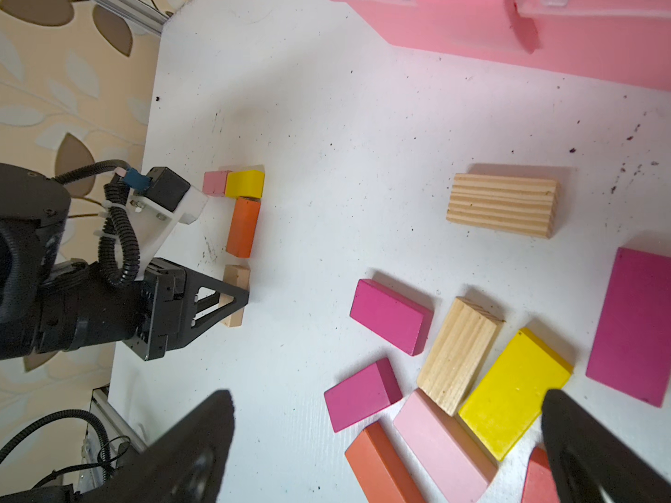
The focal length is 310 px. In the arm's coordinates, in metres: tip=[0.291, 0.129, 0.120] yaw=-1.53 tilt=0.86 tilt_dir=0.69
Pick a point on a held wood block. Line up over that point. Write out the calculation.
Held wood block: pixel (234, 317)
Where the gripper would land: (487, 359)
Offset right in the image ≈ -0.267 m
Offset up in the image ≈ 0.012 m
Image right, in the arm's axes = (cos(yaw), sin(yaw)) = (cos(-1.53), sin(-1.53)) = (0.041, -0.999)
Image up, in the arm's axes = (-sin(yaw), cos(yaw)) = (0.999, 0.041)
Move = offset right × image right + offset up × image up = -0.267 × (0.041, -0.999) + 0.012 × (0.999, 0.041) = (0.001, 0.267) m
Target = tip + move = (0.291, 0.129) + (0.001, 0.267) = (0.292, 0.396) m
Length of the move = √(0.001² + 0.267²) = 0.267 m
Lined up to begin with (within 0.02 m)? 0.267 ≥ 0.02, so no
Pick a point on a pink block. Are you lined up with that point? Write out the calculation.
Pink block: pixel (216, 183)
Where the gripper would land: (487, 359)
Offset right in the image ≈ -0.322 m
Offset up in the image ≈ 0.160 m
Image right, in the arm's axes = (cos(yaw), sin(yaw)) = (cos(-1.53), sin(-1.53)) = (0.041, -0.999)
Image up, in the arm's axes = (-sin(yaw), cos(yaw)) = (0.999, 0.041)
Move = offset right × image right + offset up × image up = -0.322 × (0.041, -0.999) + 0.160 × (0.999, 0.041) = (0.147, 0.328) m
Target = tip + move = (0.291, 0.129) + (0.147, 0.328) = (0.438, 0.457) m
Length of the move = √(0.147² + 0.328²) = 0.359 m
Lined up (within 0.02 m)? 0.359 ≥ 0.02, so no
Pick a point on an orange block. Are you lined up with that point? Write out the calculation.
Orange block: pixel (243, 226)
Where the gripper would land: (487, 359)
Offset right in the image ≈ -0.256 m
Offset up in the image ≈ 0.102 m
Image right, in the arm's axes = (cos(yaw), sin(yaw)) = (cos(-1.53), sin(-1.53)) = (0.041, -0.999)
Image up, in the arm's axes = (-sin(yaw), cos(yaw)) = (0.999, 0.041)
Move = offset right × image right + offset up × image up = -0.256 × (0.041, -0.999) + 0.102 × (0.999, 0.041) = (0.091, 0.260) m
Target = tip + move = (0.291, 0.129) + (0.091, 0.260) = (0.382, 0.389) m
Length of the move = √(0.091² + 0.260²) = 0.275 m
Lined up (within 0.02 m)? 0.275 ≥ 0.02, so no
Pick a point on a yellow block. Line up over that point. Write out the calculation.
Yellow block: pixel (244, 183)
Where the gripper would land: (487, 359)
Offset right in the image ≈ -0.261 m
Offset up in the image ≈ 0.149 m
Image right, in the arm's axes = (cos(yaw), sin(yaw)) = (cos(-1.53), sin(-1.53)) = (0.041, -0.999)
Image up, in the arm's axes = (-sin(yaw), cos(yaw)) = (0.999, 0.041)
Move = offset right × image right + offset up × image up = -0.261 × (0.041, -0.999) + 0.149 × (0.999, 0.041) = (0.138, 0.267) m
Target = tip + move = (0.291, 0.129) + (0.138, 0.267) = (0.429, 0.396) m
Length of the move = √(0.138² + 0.267²) = 0.301 m
Lined up to begin with (within 0.02 m)? 0.301 ≥ 0.02, so no
